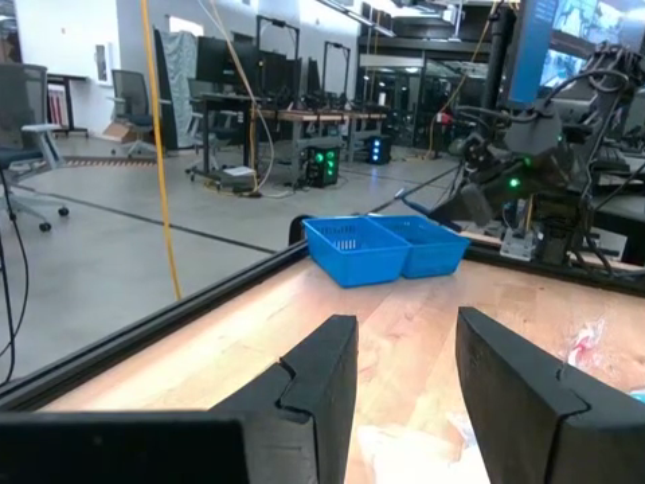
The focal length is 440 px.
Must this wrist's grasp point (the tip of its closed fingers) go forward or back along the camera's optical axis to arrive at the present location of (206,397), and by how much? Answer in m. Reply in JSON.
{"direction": "forward", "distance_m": 0.261}

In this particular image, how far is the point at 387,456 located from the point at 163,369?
21.4 cm

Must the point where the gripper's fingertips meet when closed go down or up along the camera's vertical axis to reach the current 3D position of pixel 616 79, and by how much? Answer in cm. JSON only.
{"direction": "up", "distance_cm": 26.2}

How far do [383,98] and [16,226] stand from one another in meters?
3.684

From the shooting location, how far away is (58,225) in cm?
325.3

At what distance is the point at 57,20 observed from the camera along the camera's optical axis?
4857mm

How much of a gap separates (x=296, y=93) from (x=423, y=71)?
5.020ft

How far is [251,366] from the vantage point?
41.2 centimetres

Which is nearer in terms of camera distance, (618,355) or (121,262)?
(618,355)

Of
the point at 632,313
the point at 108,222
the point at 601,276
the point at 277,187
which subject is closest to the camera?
the point at 632,313

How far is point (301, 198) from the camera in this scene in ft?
14.032

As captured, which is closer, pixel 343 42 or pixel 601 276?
pixel 601 276

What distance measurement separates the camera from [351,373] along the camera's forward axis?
0.089 m

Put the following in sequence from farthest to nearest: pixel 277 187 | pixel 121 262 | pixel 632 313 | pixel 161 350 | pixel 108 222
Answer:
pixel 277 187 > pixel 108 222 > pixel 121 262 > pixel 632 313 > pixel 161 350

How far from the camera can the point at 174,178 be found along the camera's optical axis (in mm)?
4722

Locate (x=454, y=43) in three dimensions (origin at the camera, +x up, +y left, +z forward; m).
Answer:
(2.136, -1.427, 4.570)

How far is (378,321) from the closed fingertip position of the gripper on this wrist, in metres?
0.412

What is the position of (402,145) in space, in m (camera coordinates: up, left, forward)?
(1.133, -0.949, 5.078)

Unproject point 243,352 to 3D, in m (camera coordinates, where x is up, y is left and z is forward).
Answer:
(-0.108, 0.076, 0.432)

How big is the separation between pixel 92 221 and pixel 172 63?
204.5cm

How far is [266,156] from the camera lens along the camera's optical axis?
15.735ft

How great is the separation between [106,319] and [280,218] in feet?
5.717

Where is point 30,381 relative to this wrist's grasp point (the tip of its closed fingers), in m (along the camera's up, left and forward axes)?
(-0.089, 0.249, 0.253)

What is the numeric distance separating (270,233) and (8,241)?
5.253 feet

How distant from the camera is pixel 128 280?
2.477m

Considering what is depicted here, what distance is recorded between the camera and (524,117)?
516 mm

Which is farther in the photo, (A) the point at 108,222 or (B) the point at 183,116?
(B) the point at 183,116
